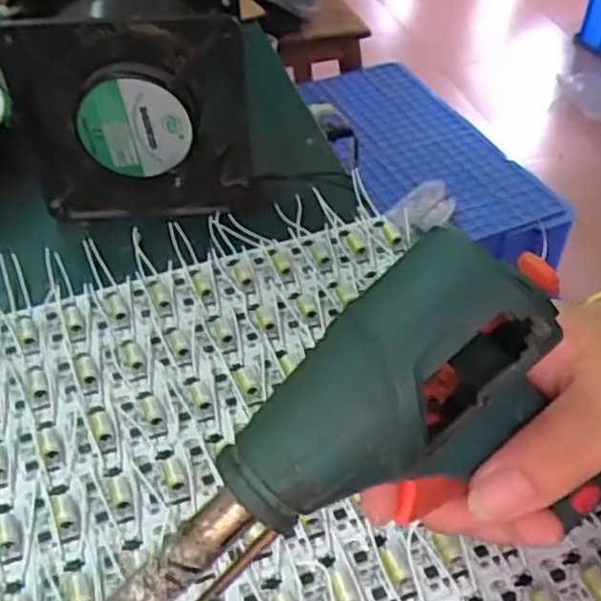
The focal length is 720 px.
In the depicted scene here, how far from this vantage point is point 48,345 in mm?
352

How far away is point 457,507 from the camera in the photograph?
22.2cm

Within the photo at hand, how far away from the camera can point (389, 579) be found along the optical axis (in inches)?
10.65

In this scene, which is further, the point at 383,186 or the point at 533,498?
the point at 383,186

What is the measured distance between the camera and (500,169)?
41.07 inches

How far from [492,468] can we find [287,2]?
1.21m

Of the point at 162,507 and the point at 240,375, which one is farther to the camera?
the point at 240,375

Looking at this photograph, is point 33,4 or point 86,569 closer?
point 86,569

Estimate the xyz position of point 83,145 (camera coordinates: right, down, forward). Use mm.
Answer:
(-120, -85, 398)

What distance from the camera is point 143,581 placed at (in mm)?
182

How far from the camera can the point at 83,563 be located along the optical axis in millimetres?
274

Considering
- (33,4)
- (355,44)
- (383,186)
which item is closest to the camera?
(33,4)

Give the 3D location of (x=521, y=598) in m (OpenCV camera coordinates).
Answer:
(0.082, 0.111, 0.268)

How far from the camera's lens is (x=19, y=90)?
0.37 m

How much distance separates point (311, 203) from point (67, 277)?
5.81 inches

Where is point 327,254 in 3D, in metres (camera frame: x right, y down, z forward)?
(0.015, -0.026, 0.401)

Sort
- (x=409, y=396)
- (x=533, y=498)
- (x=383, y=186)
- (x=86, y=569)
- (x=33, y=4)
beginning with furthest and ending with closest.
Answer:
1. (x=383, y=186)
2. (x=33, y=4)
3. (x=86, y=569)
4. (x=533, y=498)
5. (x=409, y=396)

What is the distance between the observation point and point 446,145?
1.10 m

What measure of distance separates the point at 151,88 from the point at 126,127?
0.091ft

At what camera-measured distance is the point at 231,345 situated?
0.35 metres

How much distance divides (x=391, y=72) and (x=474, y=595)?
1095 millimetres

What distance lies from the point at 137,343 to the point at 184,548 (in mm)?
185

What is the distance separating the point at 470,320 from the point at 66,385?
0.23m
